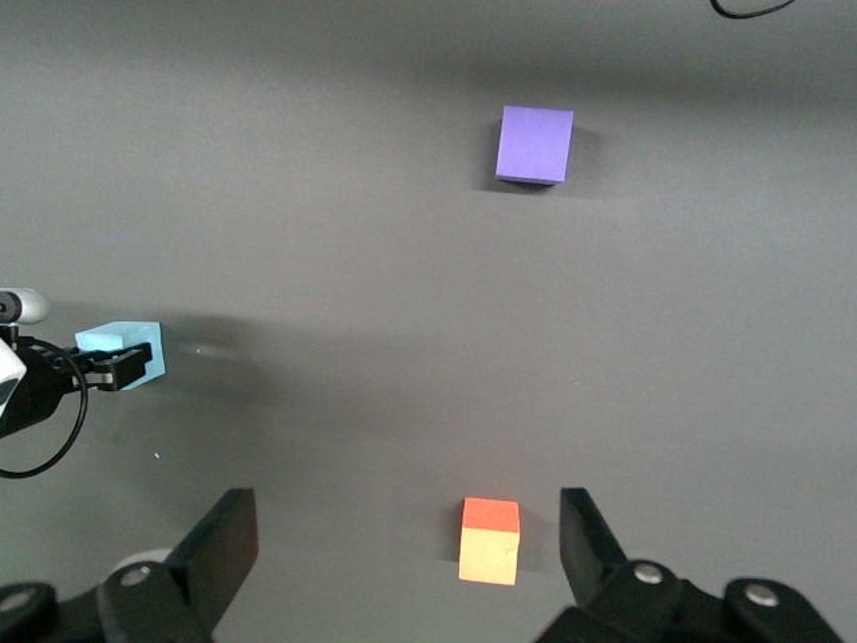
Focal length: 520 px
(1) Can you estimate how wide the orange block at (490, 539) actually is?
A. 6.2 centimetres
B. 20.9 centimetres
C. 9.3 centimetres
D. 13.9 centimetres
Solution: A
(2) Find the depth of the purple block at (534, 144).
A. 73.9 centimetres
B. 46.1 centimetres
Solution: B
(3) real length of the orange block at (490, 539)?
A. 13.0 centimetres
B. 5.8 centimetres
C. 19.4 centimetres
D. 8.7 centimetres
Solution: D
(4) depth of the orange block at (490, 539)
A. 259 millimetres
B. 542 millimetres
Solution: B
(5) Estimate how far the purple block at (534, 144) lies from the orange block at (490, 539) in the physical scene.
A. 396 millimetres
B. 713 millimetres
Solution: A
